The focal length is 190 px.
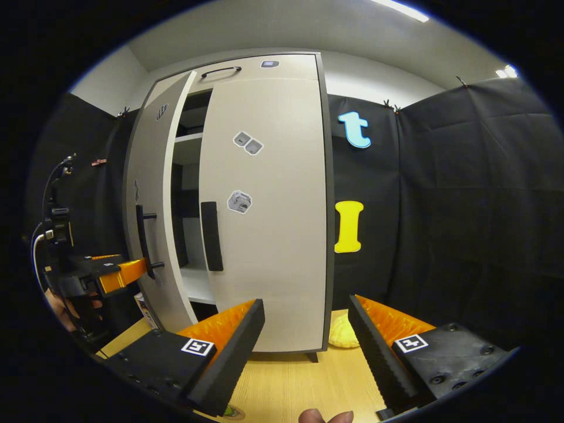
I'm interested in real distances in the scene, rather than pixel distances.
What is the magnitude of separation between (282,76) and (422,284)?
1216 millimetres

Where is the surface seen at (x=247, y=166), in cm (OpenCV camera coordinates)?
(-6.9, -9.9, 35.2)

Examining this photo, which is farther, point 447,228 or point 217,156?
point 447,228

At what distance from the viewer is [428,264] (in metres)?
0.743

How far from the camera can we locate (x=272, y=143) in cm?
35.0

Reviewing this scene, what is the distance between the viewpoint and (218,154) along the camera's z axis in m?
0.351

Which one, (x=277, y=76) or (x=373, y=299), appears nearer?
(x=277, y=76)

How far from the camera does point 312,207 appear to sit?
35.5cm

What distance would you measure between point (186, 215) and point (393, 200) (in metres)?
1.104

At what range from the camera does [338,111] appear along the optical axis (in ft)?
3.162

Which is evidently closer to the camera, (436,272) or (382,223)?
(436,272)

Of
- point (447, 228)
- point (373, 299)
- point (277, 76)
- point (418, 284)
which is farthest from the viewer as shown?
point (373, 299)

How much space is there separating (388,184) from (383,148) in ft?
0.858

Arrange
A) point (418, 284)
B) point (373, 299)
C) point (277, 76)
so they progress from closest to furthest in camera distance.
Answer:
point (277, 76)
point (418, 284)
point (373, 299)

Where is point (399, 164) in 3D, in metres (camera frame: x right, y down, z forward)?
(0.738, -0.346, 0.992)

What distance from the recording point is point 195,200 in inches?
26.52

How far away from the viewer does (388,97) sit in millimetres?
1018

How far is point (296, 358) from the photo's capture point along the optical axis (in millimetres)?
465

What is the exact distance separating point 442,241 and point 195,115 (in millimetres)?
1212

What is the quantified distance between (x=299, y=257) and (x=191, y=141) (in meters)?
0.391

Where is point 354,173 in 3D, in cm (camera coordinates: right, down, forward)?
(40.3, -24.9, 97.9)

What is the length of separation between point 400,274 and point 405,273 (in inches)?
1.64

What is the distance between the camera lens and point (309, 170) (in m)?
0.352
